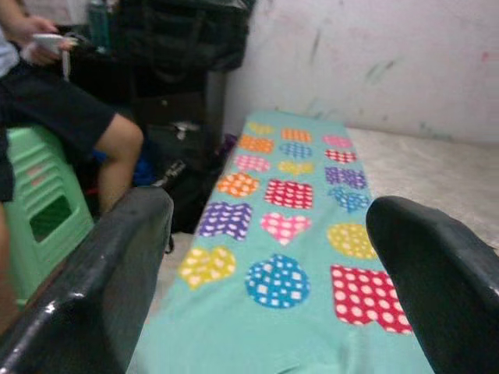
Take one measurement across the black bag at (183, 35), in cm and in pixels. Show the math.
Physical span: about 47.1 cm
Endpoints: (117, 35), (246, 35)
Span in pixels = 246 - 117 = 129 px
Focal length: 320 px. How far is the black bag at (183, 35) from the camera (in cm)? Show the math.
Depth = focal length * physical span / span in pixels = 320 * 47.1 / 129 = 116.8 cm
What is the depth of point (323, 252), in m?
0.69
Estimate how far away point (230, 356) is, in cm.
45.7
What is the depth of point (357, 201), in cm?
90.1
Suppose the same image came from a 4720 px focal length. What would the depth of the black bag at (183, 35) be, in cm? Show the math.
Depth = focal length * physical span / span in pixels = 4720 * 47.1 / 129 = 1723.3 cm
